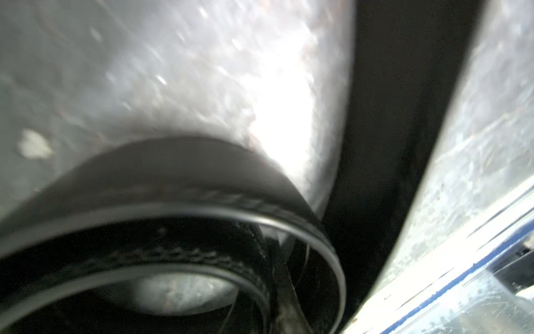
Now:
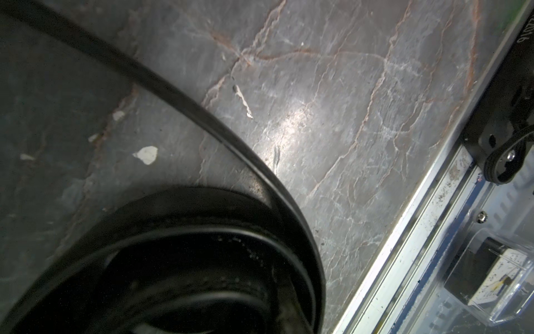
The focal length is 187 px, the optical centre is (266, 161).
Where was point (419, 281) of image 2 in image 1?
[474, 264]
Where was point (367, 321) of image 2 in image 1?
[422, 282]
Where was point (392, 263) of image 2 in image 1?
[468, 240]
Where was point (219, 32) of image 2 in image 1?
out of view
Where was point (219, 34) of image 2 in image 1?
out of view
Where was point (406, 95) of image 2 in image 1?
out of view
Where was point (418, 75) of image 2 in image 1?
out of view
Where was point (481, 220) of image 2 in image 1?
out of view
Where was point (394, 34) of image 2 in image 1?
out of view
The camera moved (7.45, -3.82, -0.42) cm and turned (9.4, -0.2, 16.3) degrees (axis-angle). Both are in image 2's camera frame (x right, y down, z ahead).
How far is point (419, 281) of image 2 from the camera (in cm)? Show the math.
In image 1: (474, 264)
Lens distortion: small, but non-square pixels can throw off triangulation
Depth by eye ≈ 15.1 cm
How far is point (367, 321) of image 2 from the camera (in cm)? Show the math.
In image 1: (422, 282)
Lens distortion: small, but non-square pixels can throw off triangulation
Depth by eye ≈ 14.1 cm
